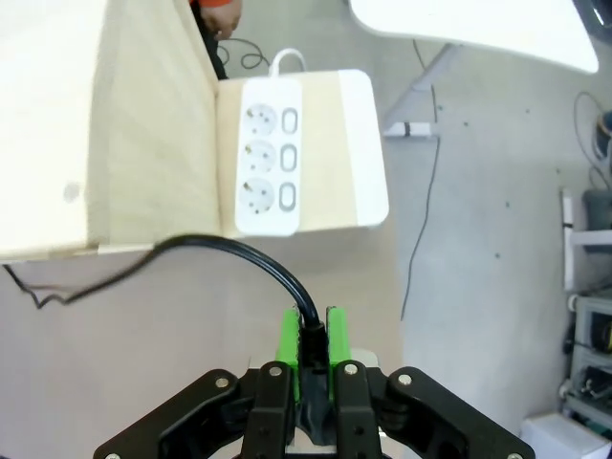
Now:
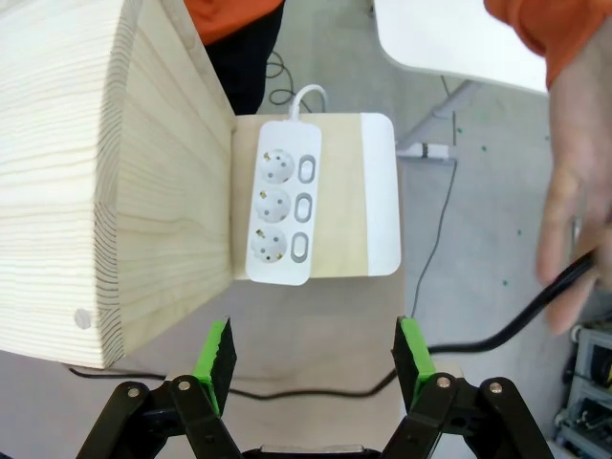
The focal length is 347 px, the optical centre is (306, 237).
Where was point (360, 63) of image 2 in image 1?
[337, 48]
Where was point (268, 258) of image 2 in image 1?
[256, 211]
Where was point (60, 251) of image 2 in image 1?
[56, 133]
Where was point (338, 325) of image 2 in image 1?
[332, 281]
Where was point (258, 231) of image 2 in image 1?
[245, 185]
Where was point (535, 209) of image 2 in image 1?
[522, 181]
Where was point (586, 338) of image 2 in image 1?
[584, 307]
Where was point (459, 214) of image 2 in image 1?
[446, 190]
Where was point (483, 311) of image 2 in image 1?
[477, 284]
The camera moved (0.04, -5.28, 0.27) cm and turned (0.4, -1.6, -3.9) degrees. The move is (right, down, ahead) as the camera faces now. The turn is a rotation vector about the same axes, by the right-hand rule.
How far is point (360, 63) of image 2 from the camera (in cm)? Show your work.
In image 1: (337, 48)
Lens distortion: too large to triangulate
Depth by eye ≈ 141.7 cm
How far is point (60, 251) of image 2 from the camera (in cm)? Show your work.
In image 1: (56, 133)
Lens distortion: too large to triangulate
Depth by eye ≈ 10.9 cm
